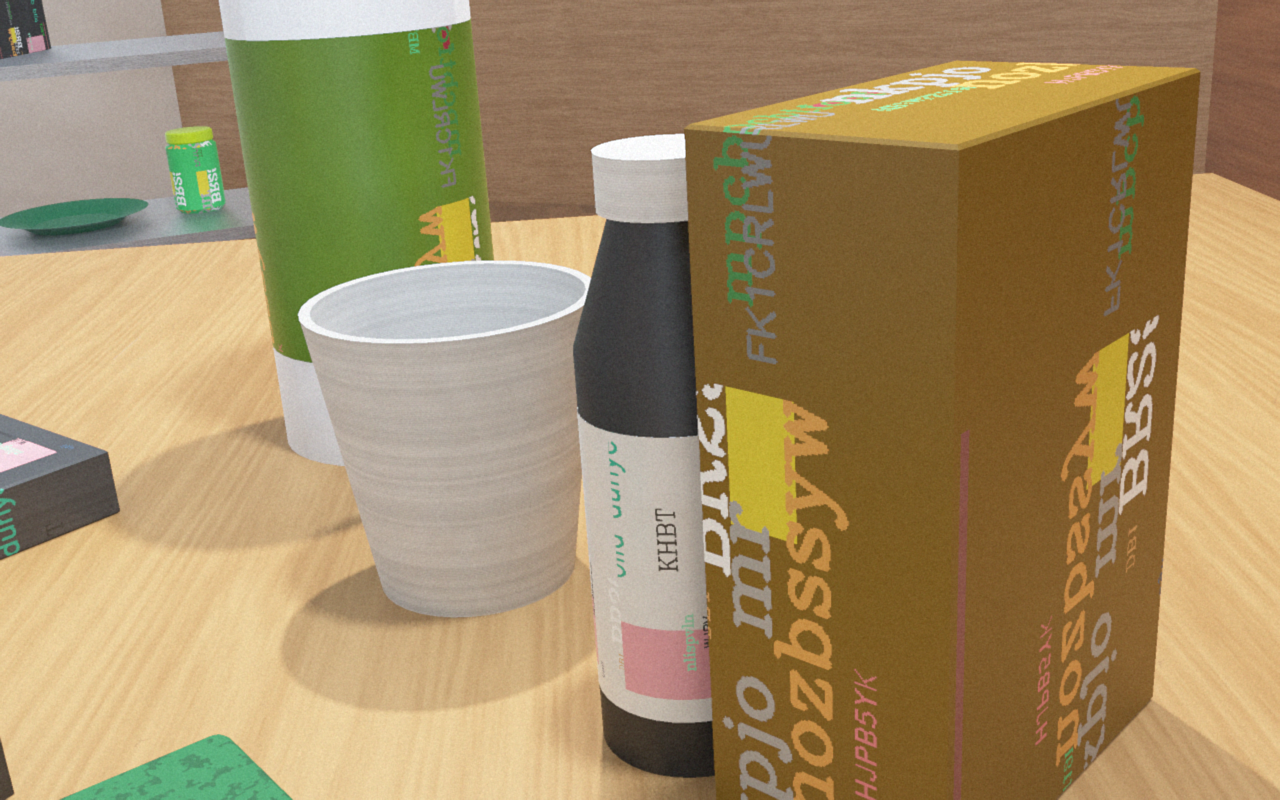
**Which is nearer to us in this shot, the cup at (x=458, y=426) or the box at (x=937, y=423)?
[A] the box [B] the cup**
A

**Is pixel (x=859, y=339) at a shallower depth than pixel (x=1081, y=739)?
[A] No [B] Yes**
B

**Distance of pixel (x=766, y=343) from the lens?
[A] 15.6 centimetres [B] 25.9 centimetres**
B

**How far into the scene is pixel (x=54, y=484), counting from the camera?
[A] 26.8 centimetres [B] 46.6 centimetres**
B

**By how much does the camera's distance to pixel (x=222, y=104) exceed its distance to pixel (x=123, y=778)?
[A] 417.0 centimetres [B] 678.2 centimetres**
A

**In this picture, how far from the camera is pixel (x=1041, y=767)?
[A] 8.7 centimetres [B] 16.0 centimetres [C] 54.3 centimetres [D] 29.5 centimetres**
D

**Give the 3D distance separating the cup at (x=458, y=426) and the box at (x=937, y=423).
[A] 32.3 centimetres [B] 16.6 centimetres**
B

